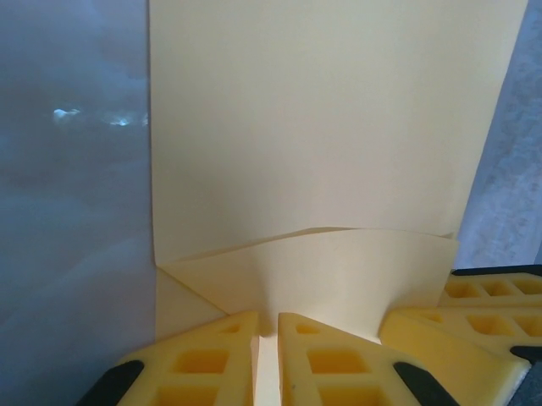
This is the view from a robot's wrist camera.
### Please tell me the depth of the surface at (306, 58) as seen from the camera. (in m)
about 0.080 metres

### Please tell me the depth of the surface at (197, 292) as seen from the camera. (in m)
about 0.078 metres

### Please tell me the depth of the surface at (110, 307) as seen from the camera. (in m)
about 0.066 metres

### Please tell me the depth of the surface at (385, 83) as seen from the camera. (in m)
about 0.104 metres

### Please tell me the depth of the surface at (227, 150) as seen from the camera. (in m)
about 0.073 metres

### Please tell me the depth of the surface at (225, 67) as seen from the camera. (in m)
about 0.067 metres

